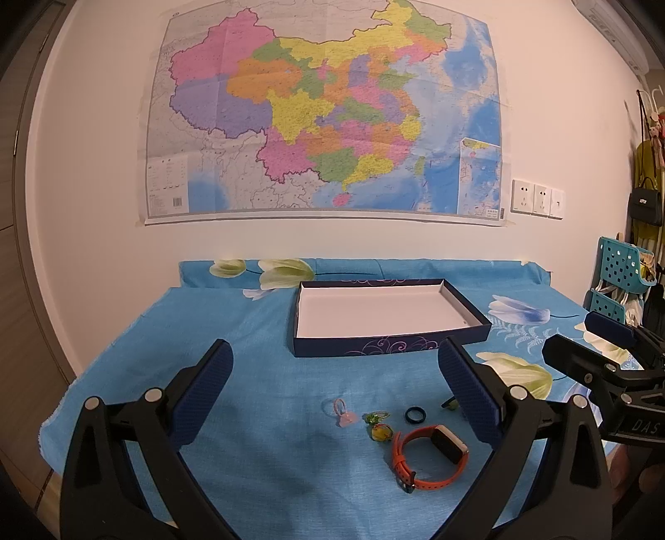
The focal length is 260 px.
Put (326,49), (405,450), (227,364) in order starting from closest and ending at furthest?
1. (227,364)
2. (405,450)
3. (326,49)

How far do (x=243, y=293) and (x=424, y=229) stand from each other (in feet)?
1.393

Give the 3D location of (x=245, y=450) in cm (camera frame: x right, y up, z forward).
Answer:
(-8.2, -16.8, 18.1)

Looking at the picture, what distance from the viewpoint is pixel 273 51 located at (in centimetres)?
41.1

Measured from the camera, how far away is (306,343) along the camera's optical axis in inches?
12.46

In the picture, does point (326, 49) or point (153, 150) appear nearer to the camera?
point (326, 49)

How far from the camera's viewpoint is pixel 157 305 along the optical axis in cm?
41.1

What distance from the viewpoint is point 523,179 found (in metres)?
0.529

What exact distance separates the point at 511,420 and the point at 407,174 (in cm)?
54.5

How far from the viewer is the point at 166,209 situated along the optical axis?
520mm

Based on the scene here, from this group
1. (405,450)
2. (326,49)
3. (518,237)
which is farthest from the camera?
(518,237)

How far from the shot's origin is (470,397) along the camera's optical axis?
7.4 cm

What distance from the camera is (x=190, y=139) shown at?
47.1 cm

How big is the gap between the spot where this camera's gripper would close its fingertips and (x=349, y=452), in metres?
0.147

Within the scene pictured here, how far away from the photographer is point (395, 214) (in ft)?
1.815

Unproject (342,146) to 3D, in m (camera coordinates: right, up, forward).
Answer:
(0.017, 0.255, 0.498)

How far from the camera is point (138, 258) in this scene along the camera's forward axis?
55.4 cm

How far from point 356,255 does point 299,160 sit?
9.72 inches

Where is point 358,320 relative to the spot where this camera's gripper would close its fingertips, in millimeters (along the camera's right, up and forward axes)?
(39, -52, 281)

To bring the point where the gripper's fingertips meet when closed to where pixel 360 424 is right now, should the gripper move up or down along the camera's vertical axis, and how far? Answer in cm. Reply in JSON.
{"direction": "down", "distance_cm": 12.3}

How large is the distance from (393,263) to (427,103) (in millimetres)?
387

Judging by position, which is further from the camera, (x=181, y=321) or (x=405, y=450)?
(x=181, y=321)

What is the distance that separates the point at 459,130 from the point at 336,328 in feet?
1.708

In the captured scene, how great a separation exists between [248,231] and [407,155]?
392 millimetres

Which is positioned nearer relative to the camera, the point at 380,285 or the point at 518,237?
the point at 380,285

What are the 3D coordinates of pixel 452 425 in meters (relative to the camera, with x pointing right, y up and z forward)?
(0.122, -0.165, 0.208)

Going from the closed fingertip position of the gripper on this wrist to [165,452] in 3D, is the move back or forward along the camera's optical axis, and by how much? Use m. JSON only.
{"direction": "back", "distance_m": 0.091}
